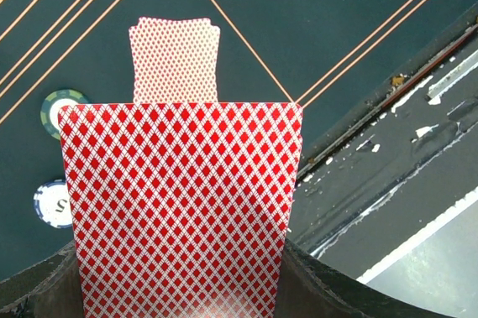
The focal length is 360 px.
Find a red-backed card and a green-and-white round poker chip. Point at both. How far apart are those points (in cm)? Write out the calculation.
Red-backed card: pixel (181, 168), depth ~ 9.9 cm
Green-and-white round poker chip: pixel (65, 96), depth ~ 28.0 cm
Gap across the image ~ 11.4 cm
Depth gap = 28.0 - 9.9 = 18.1 cm
Total distance = sqrt(gap across the image**2 + depth gap**2) = sqrt(11.4**2 + 18.1**2) = 21.4 cm
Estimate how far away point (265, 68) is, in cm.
29.0
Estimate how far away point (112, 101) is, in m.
0.289
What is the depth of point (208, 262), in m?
0.111
